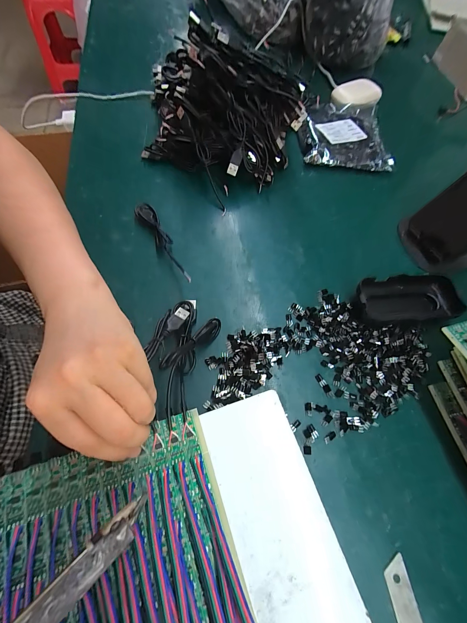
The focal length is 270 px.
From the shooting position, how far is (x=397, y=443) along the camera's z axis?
0.800 feet

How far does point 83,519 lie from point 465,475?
0.311 metres

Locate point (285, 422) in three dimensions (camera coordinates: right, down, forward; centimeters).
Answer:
(4.2, 8.9, 21.6)

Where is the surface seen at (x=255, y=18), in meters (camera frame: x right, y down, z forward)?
(0.047, -0.625, 0.573)

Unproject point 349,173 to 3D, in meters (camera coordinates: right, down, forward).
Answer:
(0.177, -0.210, 0.409)

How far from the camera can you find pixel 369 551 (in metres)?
0.210

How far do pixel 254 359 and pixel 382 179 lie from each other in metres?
0.349

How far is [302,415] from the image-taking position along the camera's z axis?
25.1cm

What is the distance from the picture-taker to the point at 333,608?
168 millimetres

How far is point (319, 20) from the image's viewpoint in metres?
0.449

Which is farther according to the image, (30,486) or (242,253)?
(242,253)

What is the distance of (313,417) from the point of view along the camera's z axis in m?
0.250

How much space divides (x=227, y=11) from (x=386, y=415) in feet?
2.878

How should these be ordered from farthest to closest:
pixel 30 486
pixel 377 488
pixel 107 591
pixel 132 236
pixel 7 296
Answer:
pixel 7 296 > pixel 132 236 > pixel 377 488 > pixel 30 486 > pixel 107 591

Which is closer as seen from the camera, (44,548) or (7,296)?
(44,548)

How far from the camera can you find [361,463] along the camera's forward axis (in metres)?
0.234

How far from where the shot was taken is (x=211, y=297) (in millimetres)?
301

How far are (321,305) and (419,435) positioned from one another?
0.152 m

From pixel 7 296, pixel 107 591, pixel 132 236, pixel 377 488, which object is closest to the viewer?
pixel 107 591

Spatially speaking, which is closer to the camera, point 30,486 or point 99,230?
point 30,486

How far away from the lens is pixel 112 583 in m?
0.165

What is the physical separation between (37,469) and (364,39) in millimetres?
792

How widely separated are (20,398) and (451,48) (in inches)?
36.34
